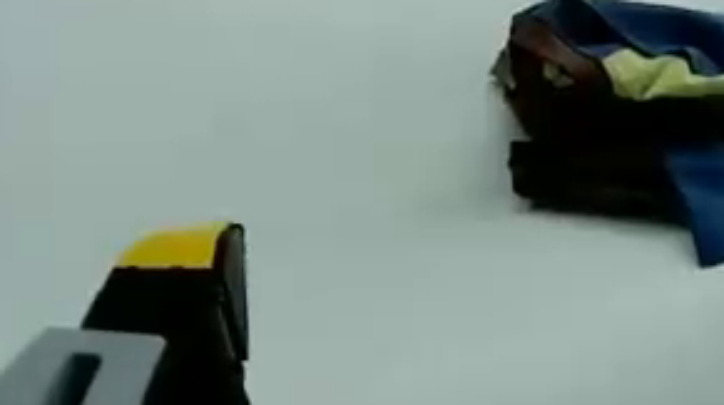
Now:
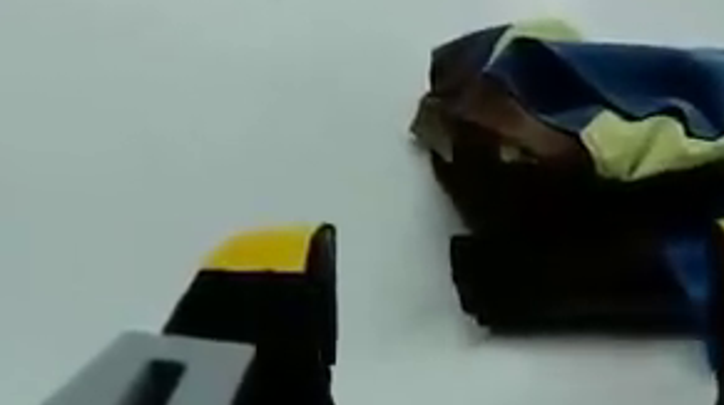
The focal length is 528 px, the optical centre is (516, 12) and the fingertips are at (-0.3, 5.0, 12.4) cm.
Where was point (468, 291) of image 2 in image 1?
[519, 177]
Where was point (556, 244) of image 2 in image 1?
[586, 147]
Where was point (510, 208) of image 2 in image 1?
[553, 118]
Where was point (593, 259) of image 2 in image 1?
[613, 160]
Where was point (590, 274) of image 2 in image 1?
[610, 170]
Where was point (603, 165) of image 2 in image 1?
[619, 86]
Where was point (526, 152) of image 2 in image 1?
[562, 71]
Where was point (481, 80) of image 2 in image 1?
[531, 21]
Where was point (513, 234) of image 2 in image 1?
[554, 137]
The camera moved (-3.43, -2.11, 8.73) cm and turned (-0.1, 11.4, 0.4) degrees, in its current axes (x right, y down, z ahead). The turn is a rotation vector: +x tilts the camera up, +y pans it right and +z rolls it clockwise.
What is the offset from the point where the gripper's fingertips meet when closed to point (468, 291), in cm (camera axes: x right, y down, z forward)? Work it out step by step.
In image 1: (519, 177)
Lens distortion: too large to triangulate
Depth by eye ≈ 19.0 cm
Right of the camera ≈ -1.9 cm
Down from the camera ≈ 11.2 cm
From the fingertips = (right, down, depth) - fingertips = (-1.9, 11.2, 19.0) - (-0.3, 5.0, 12.4) = (-1.6, 6.2, 6.6) cm
If I closed now, would that point be between the fingertips? no
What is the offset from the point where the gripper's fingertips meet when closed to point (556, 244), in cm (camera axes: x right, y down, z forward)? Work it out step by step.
In image 1: (586, 147)
Lens distortion: too large to triangulate
Depth by eye ≈ 20.4 cm
Right of the camera ≈ 1.7 cm
Down from the camera ≈ 9.7 cm
From the fingertips = (right, down, depth) - fingertips = (1.7, 9.7, 20.4) - (-0.3, 5.0, 12.4) = (2.0, 4.7, 8.0) cm
If I closed now, would that point be between the fingertips? no
